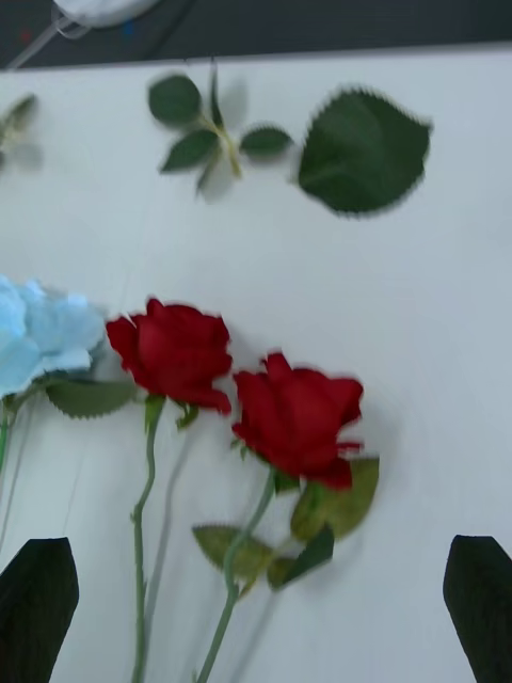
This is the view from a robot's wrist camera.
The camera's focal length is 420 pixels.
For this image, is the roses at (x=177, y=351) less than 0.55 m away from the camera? Yep
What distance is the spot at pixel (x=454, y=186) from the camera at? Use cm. It's about 30.2 cm away.
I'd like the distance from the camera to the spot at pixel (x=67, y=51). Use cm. It's 150.5 cm away.
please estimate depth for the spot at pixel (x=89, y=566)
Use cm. Its depth is about 30.9 cm.
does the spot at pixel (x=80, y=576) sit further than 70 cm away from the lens Nope
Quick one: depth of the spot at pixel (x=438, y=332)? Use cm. Maybe 28.4 cm.
